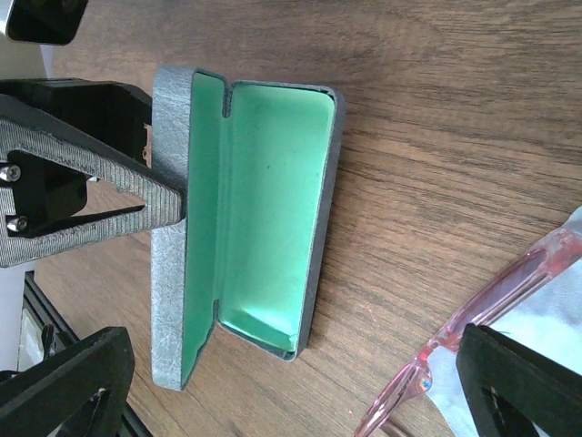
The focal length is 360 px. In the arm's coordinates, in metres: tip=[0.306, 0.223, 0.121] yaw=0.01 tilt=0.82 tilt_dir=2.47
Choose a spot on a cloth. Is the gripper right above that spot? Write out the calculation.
Cloth: at (544, 322)
Going straight down, the gripper lands at: (432, 294)
Gap right in the image ≈ 0.047 m
Gap up in the image ≈ -0.006 m
Image right, in the arm's axes = (cos(yaw), sin(yaw)) = (cos(0.01), sin(0.01)) = (1.000, 0.010)
Image up, in the arm's axes = (-sin(yaw), cos(yaw)) = (-0.010, 1.000)
Move = gap right * image right + gap up * image up = 0.047 * (1.000, 0.010) + (-0.006) * (-0.010, 1.000) = (0.047, -0.006) m
Target = tip + move = (0.306, 0.223) + (0.047, -0.006) = (0.353, 0.217) m
Length of the move = sqrt(0.047^2 + (-0.006)^2) = 0.047 m
Lined up (within 0.02 m)? 0.047 >= 0.02, so no
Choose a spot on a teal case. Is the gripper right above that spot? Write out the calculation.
Teal case: at (264, 140)
Going straight down, the gripper lands at: (432, 294)
Gap right in the image ≈ -0.079 m
Gap up in the image ≈ 0.083 m
Image right, in the arm's axes = (cos(yaw), sin(yaw)) = (cos(0.01), sin(0.01)) = (1.000, 0.010)
Image up, in the arm's axes = (-sin(yaw), cos(yaw)) = (-0.010, 1.000)
Move = gap right * image right + gap up * image up = -0.079 * (1.000, 0.010) + 0.083 * (-0.010, 1.000) = (-0.080, 0.082) m
Target = tip + move = (0.306, 0.223) + (-0.080, 0.082) = (0.226, 0.305) m
Length of the move = sqrt((-0.080)^2 + 0.082^2) = 0.115 m
Lined up (within 0.02 m)? 0.115 >= 0.02, so no
